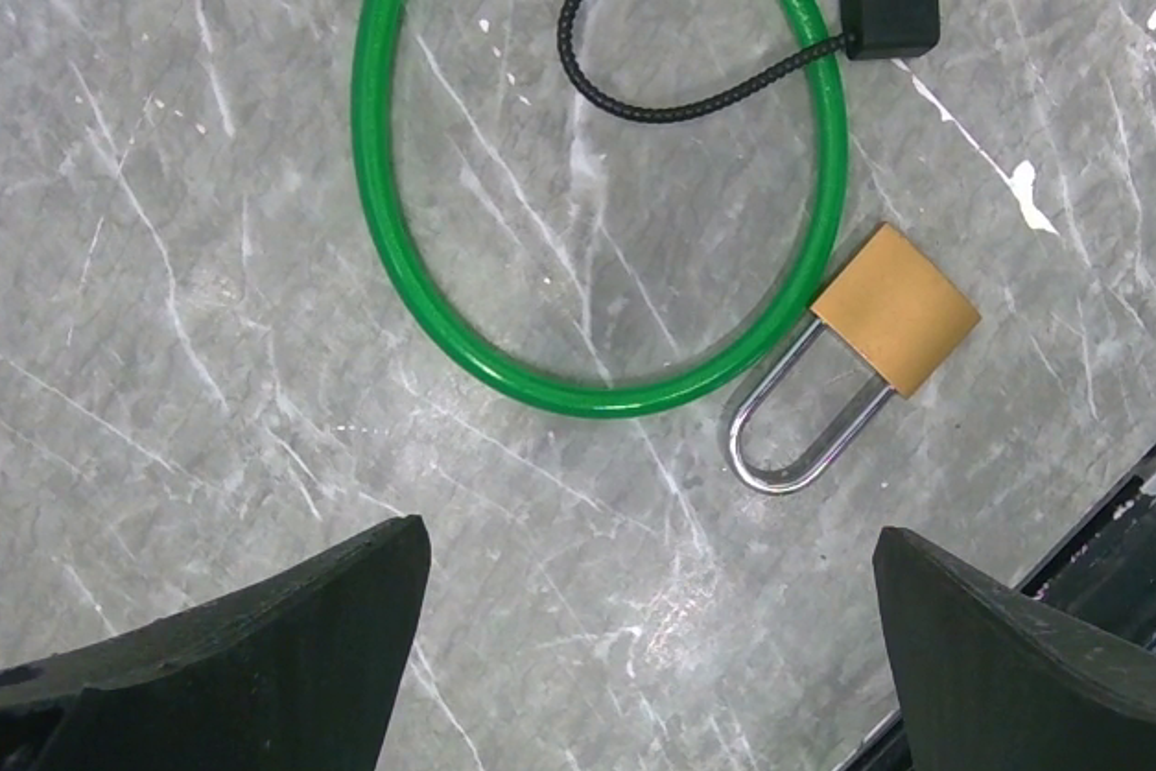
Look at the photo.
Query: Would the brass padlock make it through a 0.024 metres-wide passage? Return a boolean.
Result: false
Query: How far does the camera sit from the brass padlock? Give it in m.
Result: approx. 0.312 metres
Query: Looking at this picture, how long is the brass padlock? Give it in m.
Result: approx. 0.114 metres
